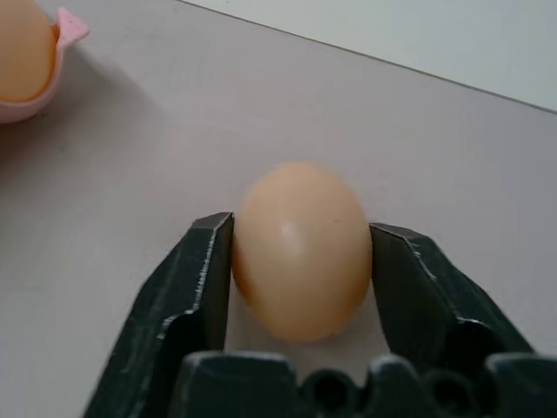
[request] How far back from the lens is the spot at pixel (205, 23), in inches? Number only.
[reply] 6.0
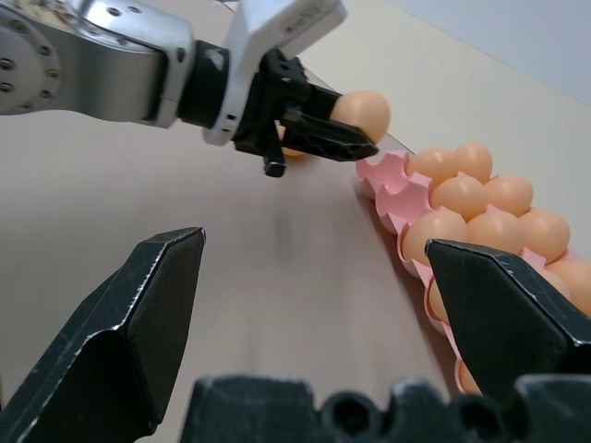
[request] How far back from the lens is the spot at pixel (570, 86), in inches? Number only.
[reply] 22.9
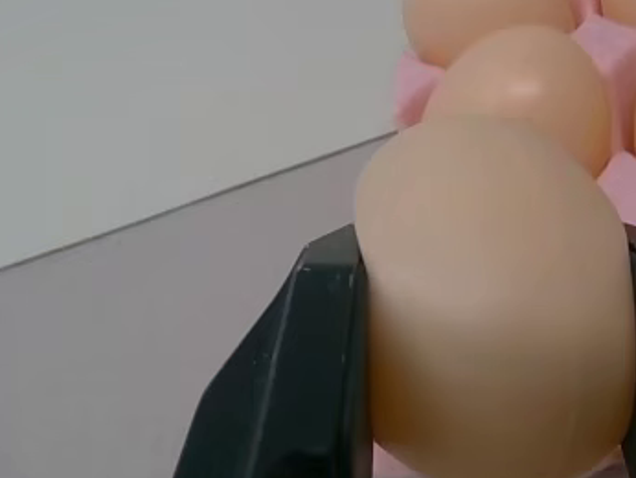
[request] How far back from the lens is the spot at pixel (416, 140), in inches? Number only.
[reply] 3.6
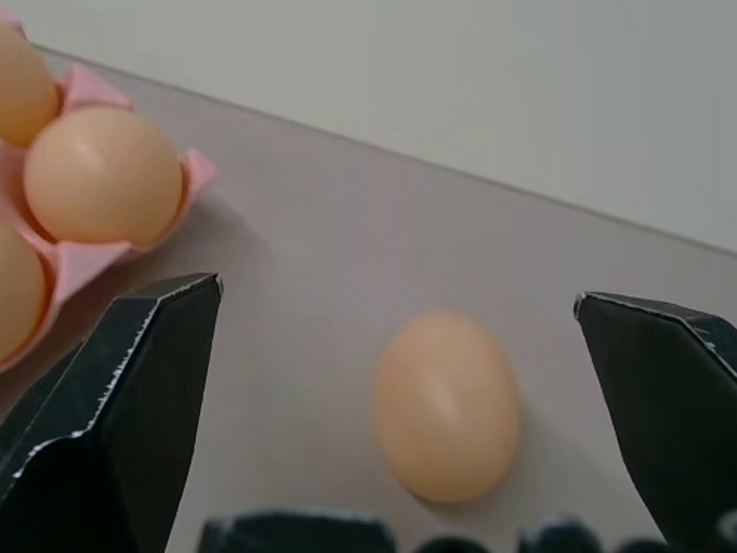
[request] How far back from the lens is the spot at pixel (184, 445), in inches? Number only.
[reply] 3.1
